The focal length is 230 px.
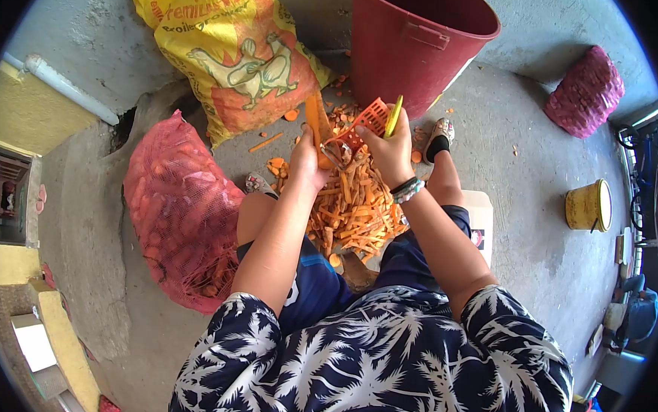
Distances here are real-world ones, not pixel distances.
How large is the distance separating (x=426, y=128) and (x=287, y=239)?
80.4cm

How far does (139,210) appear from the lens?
541 millimetres

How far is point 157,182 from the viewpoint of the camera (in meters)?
0.55

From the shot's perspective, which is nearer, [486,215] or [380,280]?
[380,280]

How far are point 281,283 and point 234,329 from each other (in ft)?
0.39

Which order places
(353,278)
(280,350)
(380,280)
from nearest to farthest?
(280,350)
(380,280)
(353,278)

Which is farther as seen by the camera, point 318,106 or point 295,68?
point 295,68

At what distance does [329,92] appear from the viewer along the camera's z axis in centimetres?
87.8

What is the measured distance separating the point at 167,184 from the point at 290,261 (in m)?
0.51

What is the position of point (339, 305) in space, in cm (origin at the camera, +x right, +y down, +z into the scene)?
(2.0, 17.6, 38.4)

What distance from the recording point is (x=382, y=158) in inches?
12.15

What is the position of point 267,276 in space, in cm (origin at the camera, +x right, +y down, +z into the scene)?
(-8.7, 9.9, 30.7)

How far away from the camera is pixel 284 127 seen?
871 millimetres

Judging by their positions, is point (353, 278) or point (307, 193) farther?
point (353, 278)

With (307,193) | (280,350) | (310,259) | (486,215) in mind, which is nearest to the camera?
(280,350)

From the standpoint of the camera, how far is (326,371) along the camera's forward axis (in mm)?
169

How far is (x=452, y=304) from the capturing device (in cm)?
29.2

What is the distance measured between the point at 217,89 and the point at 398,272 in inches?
29.00

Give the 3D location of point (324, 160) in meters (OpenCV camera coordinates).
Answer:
(-0.007, -0.071, 0.358)

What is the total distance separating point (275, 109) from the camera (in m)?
0.75

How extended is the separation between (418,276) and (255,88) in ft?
2.25

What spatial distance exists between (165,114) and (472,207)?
146.0 centimetres

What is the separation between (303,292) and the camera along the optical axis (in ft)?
1.18
